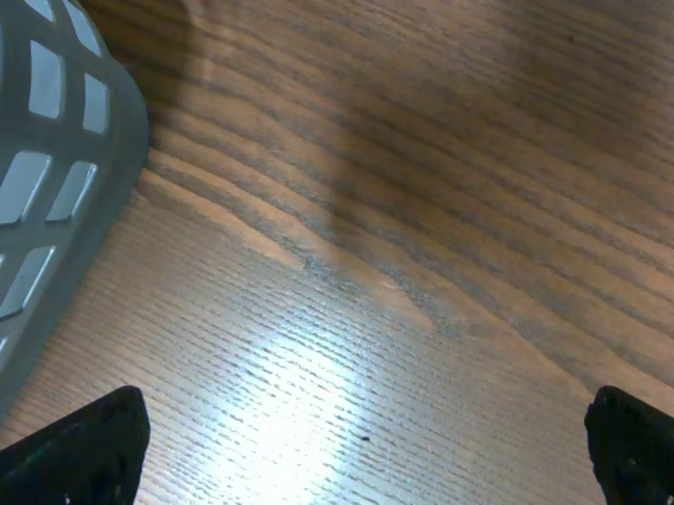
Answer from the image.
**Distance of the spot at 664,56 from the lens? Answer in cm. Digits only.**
17.0

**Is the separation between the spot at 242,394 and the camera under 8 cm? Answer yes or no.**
no

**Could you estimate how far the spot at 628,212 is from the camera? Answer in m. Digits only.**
0.176

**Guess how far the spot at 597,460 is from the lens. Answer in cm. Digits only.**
8.9

